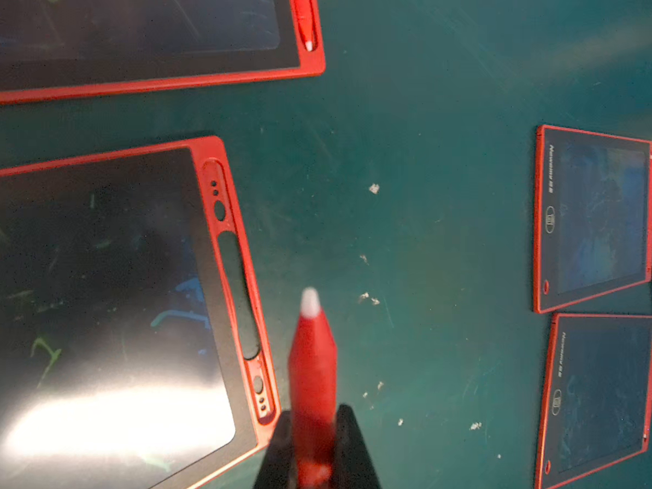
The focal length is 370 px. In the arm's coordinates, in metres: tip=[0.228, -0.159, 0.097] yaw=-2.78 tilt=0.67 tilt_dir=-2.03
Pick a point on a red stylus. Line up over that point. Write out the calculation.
Red stylus: pixel (311, 362)
Going straight down, the gripper lands at: (221, 321)
Error right in the image ≈ -0.008 m, after correcting for the viewing angle (in raw pixels, the point is right of the landing spot)
Error up in the image ≈ 0.019 m, after correcting for the viewing angle (in raw pixels, the point is below the landing spot)
Image right, in the arm's axes = (cos(yaw), sin(yaw)) = (cos(-2.78), sin(-2.78)) = (-0.935, -0.354)
Image up, in the arm's axes = (-sin(yaw), cos(yaw)) = (0.354, -0.935)
Move = error right · image right + error up · image up = -0.008 · (-0.935, -0.354) + 0.019 · (0.354, -0.935) = (0.014, -0.015) m
New position = tip + move = (0.228, -0.159) + (0.014, -0.015) = (0.242, -0.174) m
Length of the move = √(0.014² + (-0.015)²) = 0.021 m
Lined up to begin with (within 0.02 m)? 0.021 ≥ 0.02, so no
